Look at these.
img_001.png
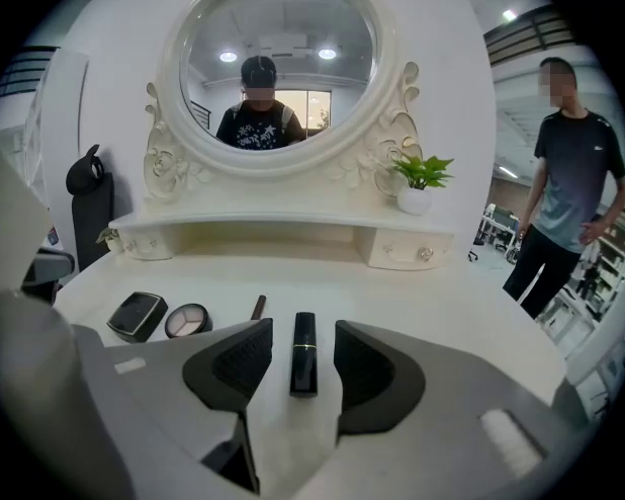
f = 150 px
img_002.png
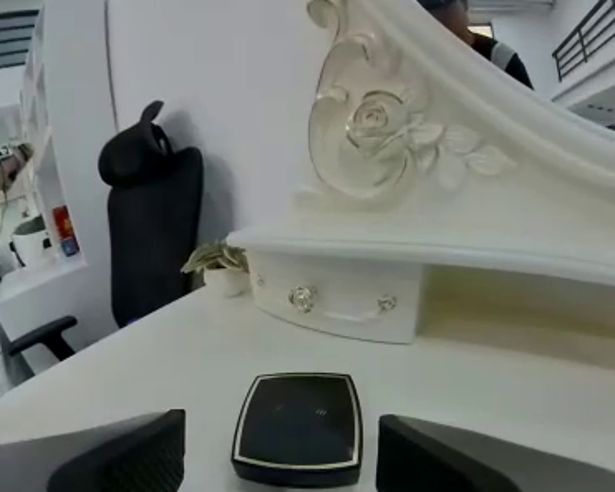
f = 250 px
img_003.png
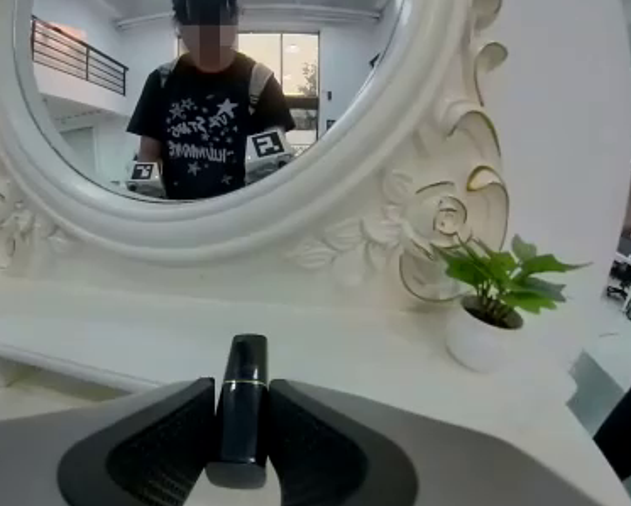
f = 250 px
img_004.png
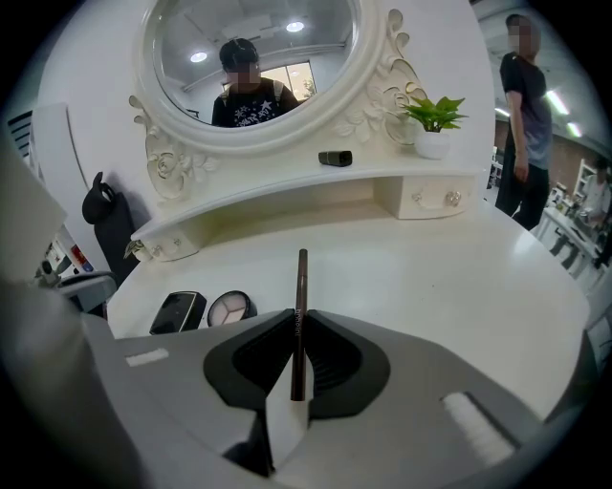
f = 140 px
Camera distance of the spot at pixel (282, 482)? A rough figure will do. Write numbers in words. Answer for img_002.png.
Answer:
Three inches
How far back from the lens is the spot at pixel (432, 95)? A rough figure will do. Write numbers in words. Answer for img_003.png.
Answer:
Seven inches
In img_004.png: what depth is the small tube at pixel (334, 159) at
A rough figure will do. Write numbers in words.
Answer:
Seven inches
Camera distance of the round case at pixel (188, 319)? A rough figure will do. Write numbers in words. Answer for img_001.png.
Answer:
Five inches
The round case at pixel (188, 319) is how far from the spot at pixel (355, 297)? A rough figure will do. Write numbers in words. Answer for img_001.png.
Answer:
Eight inches
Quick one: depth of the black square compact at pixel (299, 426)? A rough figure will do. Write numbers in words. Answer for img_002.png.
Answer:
Four inches
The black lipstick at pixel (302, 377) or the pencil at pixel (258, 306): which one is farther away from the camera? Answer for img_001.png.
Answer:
The pencil
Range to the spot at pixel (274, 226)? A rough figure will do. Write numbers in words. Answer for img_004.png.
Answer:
Eleven inches
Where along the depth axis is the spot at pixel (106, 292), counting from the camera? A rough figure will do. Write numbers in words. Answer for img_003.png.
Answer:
Nine inches
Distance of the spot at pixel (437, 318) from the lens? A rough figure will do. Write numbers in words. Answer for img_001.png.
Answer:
Six inches
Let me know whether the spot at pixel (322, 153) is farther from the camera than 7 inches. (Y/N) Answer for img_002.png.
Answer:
Y
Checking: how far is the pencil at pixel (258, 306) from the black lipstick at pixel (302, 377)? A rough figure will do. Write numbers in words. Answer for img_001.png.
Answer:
Four inches
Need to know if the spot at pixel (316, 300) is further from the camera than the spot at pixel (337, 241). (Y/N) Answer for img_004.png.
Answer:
N
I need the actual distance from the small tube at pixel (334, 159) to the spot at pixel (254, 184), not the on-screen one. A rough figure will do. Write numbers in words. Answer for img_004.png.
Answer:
Five inches
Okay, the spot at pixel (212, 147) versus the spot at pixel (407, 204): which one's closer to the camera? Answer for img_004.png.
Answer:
The spot at pixel (407, 204)
